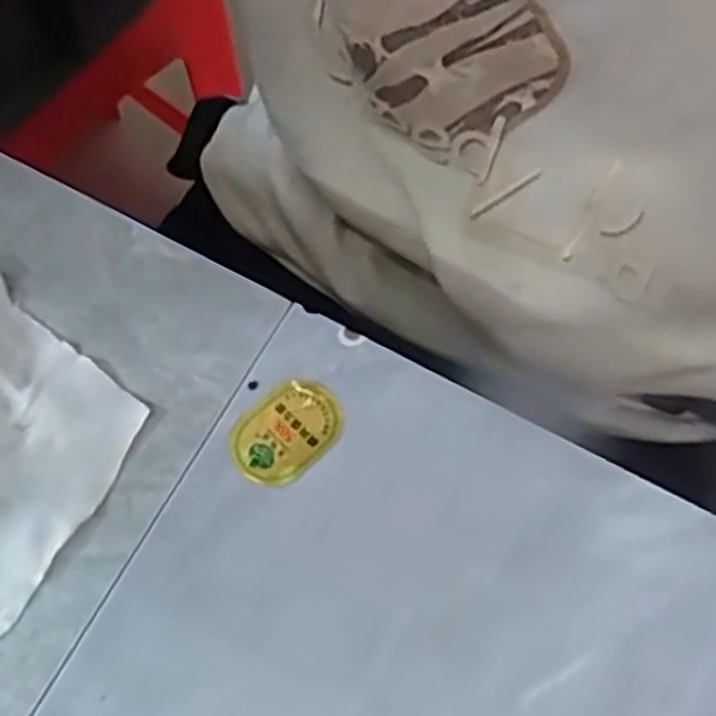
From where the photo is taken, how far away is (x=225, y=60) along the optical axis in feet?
2.44

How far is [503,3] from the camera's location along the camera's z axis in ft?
0.76

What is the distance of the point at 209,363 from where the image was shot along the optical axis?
19.7cm

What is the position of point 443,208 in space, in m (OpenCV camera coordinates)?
(0.029, -0.052, 0.310)

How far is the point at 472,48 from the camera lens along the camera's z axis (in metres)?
0.25

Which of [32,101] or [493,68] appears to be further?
[32,101]

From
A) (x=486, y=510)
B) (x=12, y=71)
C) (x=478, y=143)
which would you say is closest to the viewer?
(x=486, y=510)

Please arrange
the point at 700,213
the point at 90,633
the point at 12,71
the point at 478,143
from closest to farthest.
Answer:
the point at 90,633 < the point at 700,213 < the point at 478,143 < the point at 12,71

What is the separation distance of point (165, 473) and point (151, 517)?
0.034 ft

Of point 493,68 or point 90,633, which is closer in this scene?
point 90,633

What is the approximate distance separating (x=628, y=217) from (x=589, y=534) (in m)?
0.11

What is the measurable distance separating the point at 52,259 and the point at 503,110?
14.9cm

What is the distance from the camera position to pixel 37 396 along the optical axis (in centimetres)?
18.5

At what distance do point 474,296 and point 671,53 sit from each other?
0.10 metres

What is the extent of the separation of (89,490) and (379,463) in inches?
2.55

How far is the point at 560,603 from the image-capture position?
0.598ft

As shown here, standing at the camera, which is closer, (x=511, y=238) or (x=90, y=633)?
(x=90, y=633)

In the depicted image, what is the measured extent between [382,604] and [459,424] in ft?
0.15

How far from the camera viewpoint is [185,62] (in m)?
0.73

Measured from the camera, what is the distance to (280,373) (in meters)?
0.20

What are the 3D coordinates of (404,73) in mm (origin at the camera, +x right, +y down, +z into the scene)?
(14, -87, 274)

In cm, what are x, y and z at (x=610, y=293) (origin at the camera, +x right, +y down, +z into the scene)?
(7.8, -1.9, 27.5)

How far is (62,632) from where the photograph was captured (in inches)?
6.61
